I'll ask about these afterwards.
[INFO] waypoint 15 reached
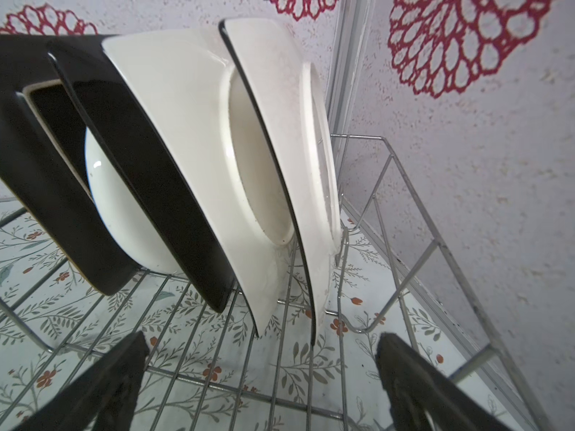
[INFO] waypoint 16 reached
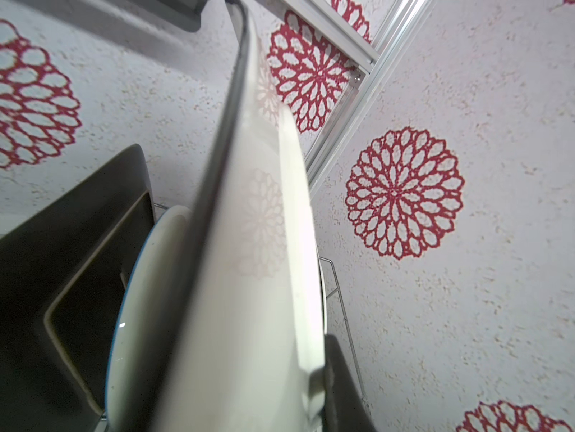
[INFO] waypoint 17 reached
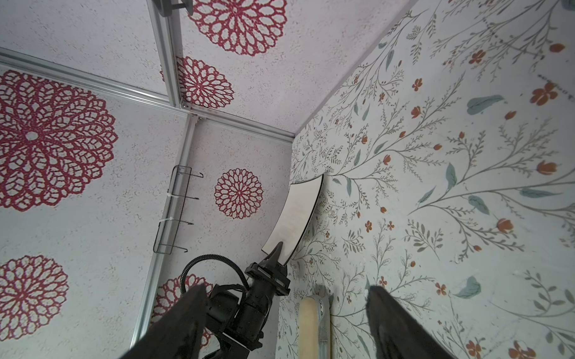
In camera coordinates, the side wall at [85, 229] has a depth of 57.0 cm.
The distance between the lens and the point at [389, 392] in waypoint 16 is 39.9 cm.
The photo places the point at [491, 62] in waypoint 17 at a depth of 22.1 cm.
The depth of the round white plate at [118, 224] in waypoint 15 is 17.7 cm.
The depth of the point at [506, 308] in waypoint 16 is 28.3 cm.
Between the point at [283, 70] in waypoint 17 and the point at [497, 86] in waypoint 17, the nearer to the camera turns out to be the point at [497, 86] in waypoint 17.
